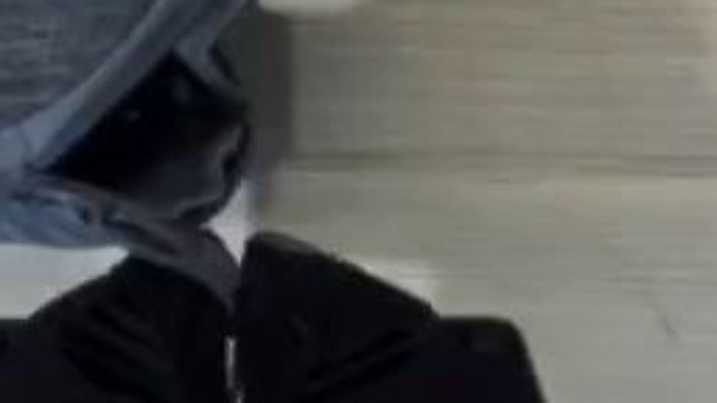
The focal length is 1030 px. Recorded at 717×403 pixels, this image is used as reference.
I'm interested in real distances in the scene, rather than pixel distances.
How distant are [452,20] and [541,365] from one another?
0.342 ft

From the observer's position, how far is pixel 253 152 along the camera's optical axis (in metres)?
0.272

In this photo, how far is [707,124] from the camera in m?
0.264

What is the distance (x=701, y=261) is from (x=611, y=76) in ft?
0.190

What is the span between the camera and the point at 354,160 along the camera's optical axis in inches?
10.72

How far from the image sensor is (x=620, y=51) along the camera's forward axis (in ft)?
0.844

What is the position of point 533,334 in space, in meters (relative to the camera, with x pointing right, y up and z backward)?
(0.048, -0.037, -0.294)

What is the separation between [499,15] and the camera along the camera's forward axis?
0.254 meters

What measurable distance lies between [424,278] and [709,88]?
0.285 ft

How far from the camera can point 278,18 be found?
0.255 m

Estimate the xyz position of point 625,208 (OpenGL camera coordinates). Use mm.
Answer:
(68, -2, -275)

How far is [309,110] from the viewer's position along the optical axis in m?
0.266

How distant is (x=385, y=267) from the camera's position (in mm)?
286

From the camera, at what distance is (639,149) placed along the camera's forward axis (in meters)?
0.268

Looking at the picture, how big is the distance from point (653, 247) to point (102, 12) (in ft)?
0.520

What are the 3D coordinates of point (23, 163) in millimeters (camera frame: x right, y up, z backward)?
(-64, 7, -190)

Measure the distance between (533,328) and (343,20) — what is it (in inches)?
4.04
